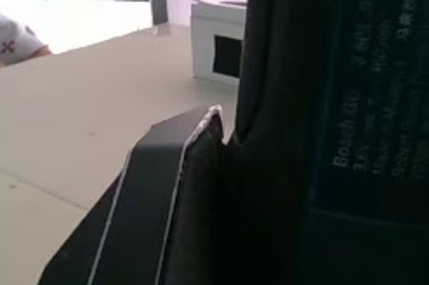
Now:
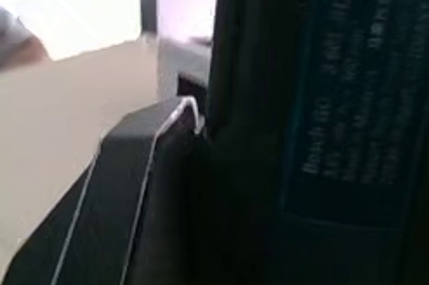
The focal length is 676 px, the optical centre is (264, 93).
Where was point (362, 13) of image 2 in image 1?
moved
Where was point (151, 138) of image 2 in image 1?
on the gripper
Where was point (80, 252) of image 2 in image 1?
on the gripper
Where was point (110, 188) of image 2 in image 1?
on the gripper
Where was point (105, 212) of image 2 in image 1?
on the gripper
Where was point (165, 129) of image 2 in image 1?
on the gripper
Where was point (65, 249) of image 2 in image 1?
on the gripper
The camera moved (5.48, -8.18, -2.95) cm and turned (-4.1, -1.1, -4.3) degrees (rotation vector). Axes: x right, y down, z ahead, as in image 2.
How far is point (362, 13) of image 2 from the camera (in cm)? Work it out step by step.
Match in image 1: it moved, so can't triangulate
Depth: about 6.8 cm
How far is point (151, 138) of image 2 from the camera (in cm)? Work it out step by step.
Match in image 1: it moves with the camera, so can't triangulate
Depth: about 7.6 cm
